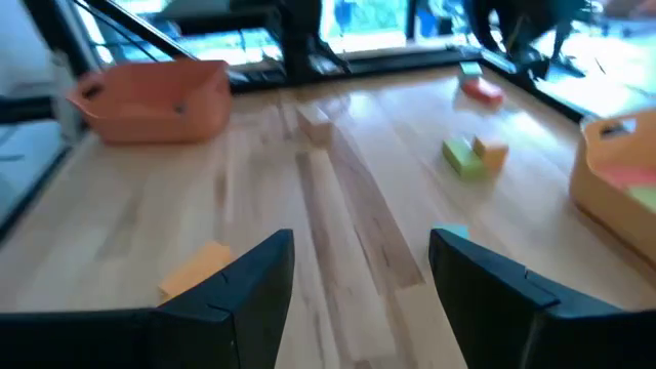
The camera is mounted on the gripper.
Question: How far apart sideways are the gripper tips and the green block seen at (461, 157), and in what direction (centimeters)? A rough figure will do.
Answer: 14 cm right

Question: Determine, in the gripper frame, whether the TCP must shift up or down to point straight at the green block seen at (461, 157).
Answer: Down

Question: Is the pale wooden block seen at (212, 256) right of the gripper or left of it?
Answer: Left

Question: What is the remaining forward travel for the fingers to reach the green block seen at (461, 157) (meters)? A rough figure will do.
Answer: 0.29 m

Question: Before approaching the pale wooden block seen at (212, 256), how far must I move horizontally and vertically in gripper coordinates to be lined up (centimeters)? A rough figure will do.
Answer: 12 cm left and 11 cm down

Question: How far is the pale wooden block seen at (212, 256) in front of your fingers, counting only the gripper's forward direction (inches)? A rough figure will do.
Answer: 6 in

